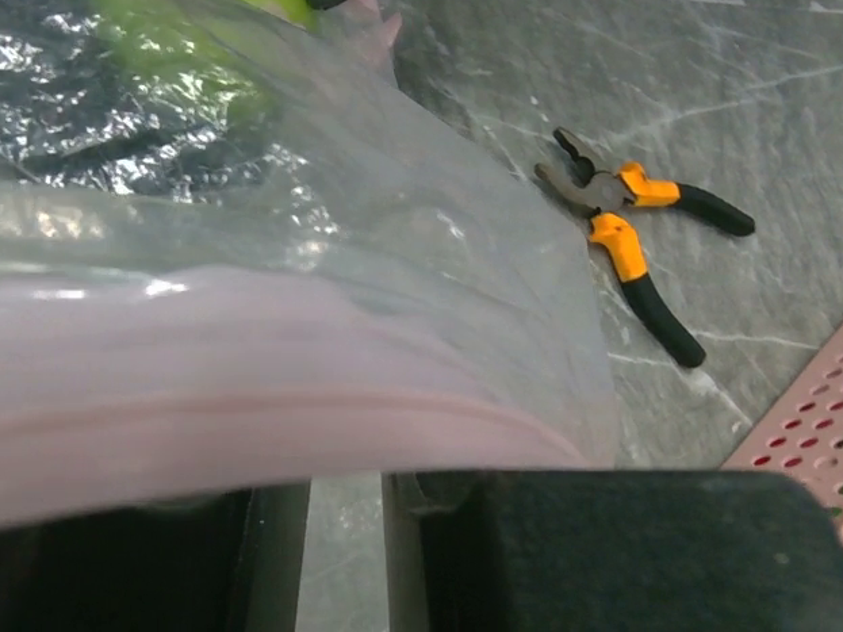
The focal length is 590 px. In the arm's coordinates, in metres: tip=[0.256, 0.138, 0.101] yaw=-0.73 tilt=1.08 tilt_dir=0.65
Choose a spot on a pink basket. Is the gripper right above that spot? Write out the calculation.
Pink basket: at (836, 436)
Going straight down, the gripper lands at: (276, 391)
Gap right in the picture ≈ 0.248 m
Gap up in the picture ≈ -0.021 m
Picture right, in the arm's axes = (cos(yaw), sin(yaw)) = (cos(-0.73), sin(-0.73)) = (0.745, -0.667)
Picture up, in the arm's axes = (-sin(yaw), cos(yaw)) = (0.667, 0.745)
Move = gap right · picture right + gap up · picture up = 0.248 · (0.745, -0.667) + (-0.021) · (0.667, 0.745) = (0.171, -0.181) m
Target = tip + move = (0.256, 0.138) + (0.171, -0.181) = (0.427, -0.043) m
Length of the move = √(0.171² + (-0.181)²) = 0.249 m
Lined up (within 0.02 m)? 0.249 ≥ 0.02, so no
